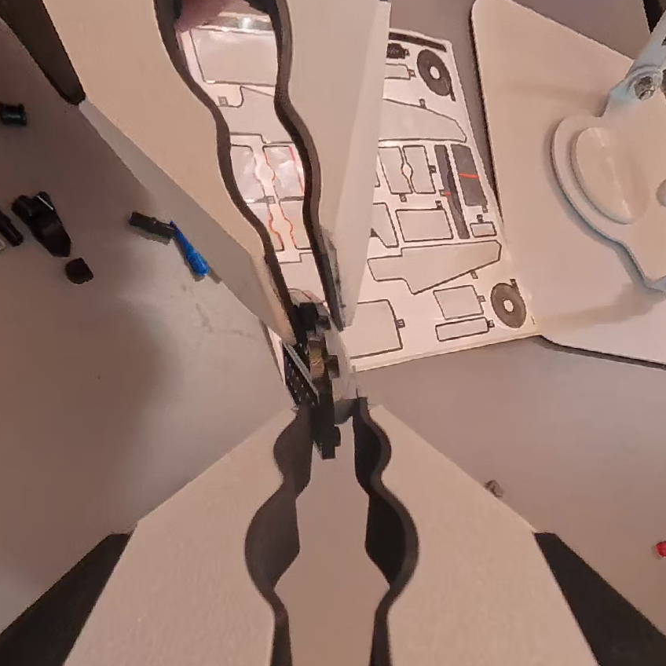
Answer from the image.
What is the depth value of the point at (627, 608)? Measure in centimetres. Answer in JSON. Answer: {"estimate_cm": 7.6}
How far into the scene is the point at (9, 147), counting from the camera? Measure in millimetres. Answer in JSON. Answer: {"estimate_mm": 247}
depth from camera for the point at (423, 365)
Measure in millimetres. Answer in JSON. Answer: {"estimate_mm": 292}
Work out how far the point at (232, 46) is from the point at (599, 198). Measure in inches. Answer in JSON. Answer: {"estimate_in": 8.4}
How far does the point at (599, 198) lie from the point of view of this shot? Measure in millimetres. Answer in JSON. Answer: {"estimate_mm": 384}
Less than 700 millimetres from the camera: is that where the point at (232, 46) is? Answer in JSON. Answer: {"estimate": true}
